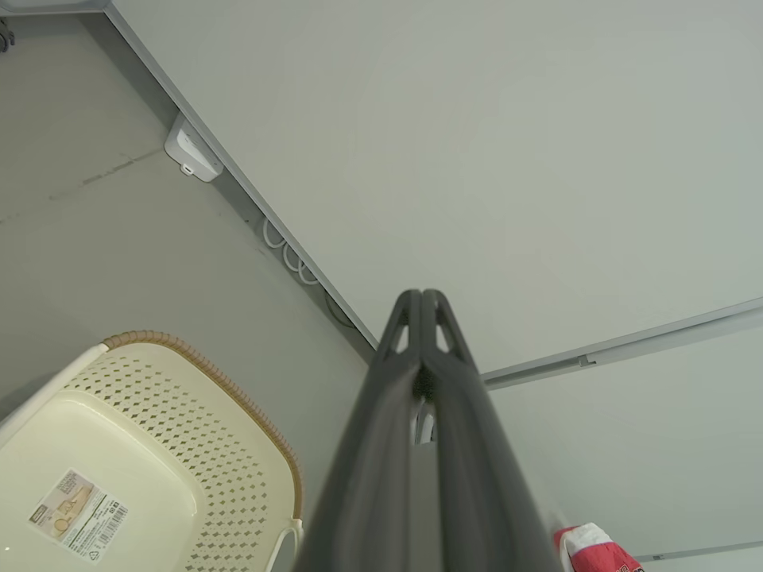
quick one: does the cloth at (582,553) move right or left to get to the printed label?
left
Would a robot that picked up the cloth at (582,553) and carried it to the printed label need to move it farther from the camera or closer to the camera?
closer
